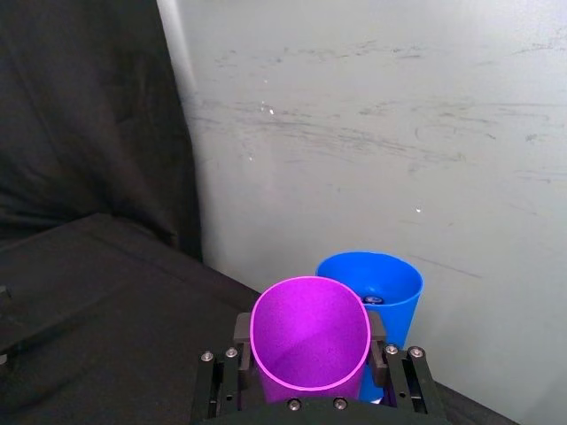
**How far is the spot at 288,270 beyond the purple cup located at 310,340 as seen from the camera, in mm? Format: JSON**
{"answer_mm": 718}

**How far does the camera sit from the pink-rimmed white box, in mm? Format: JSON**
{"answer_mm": null}

